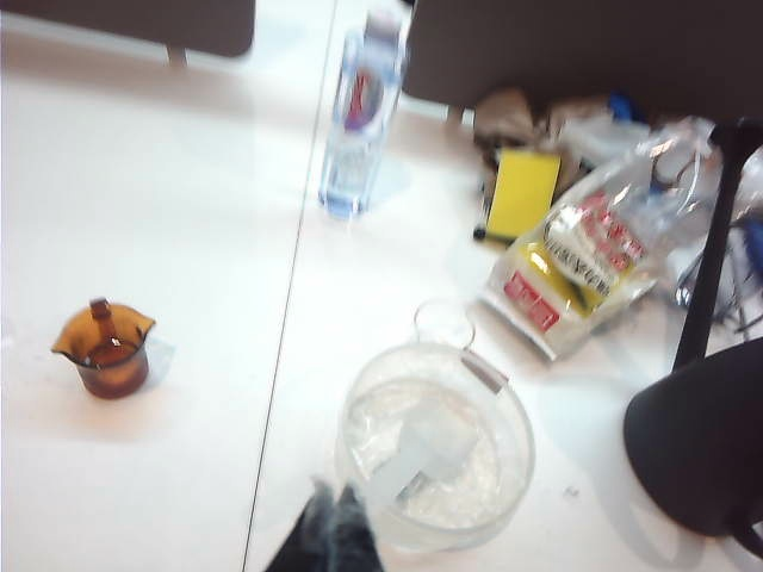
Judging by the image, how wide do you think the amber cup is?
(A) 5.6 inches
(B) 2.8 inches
B
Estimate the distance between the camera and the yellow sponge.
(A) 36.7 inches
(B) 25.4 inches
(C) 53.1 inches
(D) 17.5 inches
B
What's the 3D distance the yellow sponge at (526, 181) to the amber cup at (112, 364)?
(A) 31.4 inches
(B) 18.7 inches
B
